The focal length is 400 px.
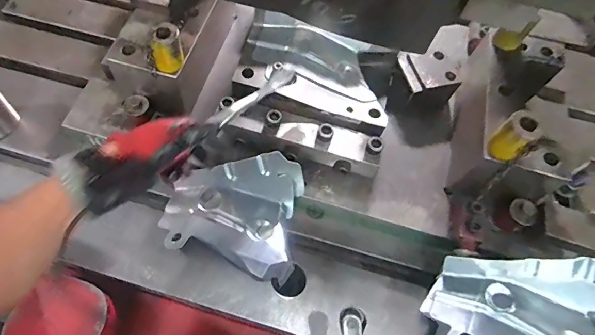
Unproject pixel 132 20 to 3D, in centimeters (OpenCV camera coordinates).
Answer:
(-30.2, -26.8, 69.7)

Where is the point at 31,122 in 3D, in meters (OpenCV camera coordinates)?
(-0.448, -0.076, 0.627)

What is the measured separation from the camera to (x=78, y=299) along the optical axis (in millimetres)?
500

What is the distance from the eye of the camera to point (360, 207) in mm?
597

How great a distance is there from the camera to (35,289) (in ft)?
1.648

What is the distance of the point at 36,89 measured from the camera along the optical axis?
0.636 m

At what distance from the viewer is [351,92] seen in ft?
2.030

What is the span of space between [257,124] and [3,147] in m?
0.419

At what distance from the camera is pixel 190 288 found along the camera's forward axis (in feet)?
1.857

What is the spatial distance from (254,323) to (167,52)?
39.0 centimetres

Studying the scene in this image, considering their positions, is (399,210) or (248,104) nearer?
(248,104)

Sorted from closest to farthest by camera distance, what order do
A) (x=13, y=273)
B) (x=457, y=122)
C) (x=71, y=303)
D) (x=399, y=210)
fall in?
(x=13, y=273), (x=71, y=303), (x=399, y=210), (x=457, y=122)

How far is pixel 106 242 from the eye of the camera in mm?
545

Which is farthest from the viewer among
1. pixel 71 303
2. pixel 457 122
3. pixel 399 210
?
pixel 457 122

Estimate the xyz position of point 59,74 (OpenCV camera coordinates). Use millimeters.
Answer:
(-423, -166, 663)

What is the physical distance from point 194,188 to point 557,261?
1.554 ft

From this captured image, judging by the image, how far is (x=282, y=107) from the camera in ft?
1.965

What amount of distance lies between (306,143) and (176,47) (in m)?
0.228

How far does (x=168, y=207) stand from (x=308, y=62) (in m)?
0.308

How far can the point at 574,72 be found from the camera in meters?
0.727

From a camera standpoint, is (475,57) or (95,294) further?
(475,57)

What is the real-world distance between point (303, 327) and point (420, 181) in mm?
276

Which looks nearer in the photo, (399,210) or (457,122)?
(399,210)
